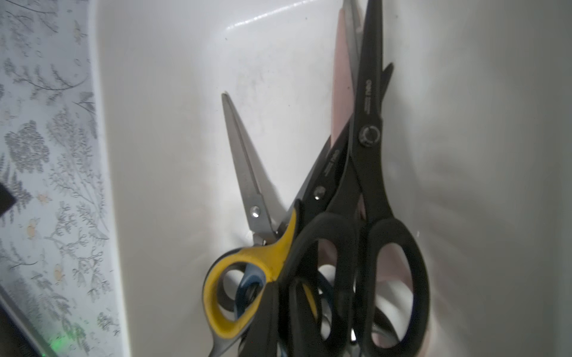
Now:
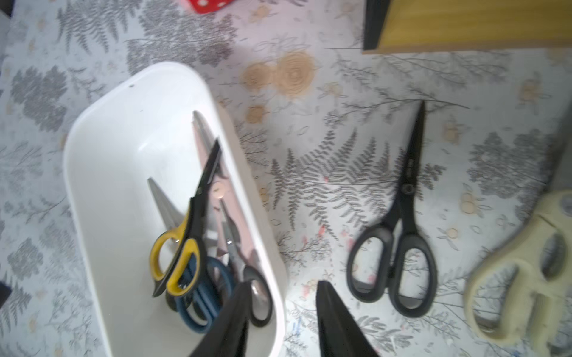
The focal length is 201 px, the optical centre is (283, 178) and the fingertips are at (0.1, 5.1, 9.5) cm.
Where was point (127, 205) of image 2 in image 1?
[182, 125]
